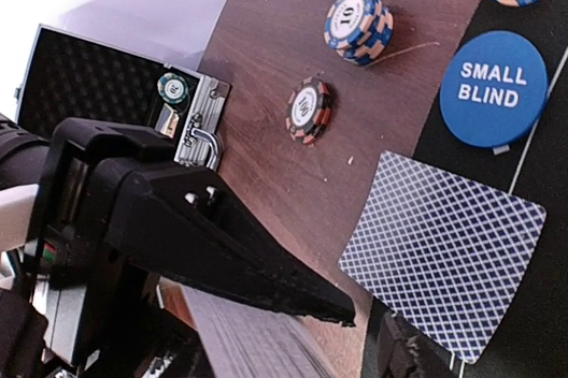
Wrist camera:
My fingers vs the blue-checked paper card deck at (440, 247): how far apart, left to right? Answer in inches. No need to be exact.
right 2
Teleop check — nudging the hand 0.8 inches forward, would it still be short of the blue-checked paper card deck at (440, 247)? Reply YES or NO.
YES
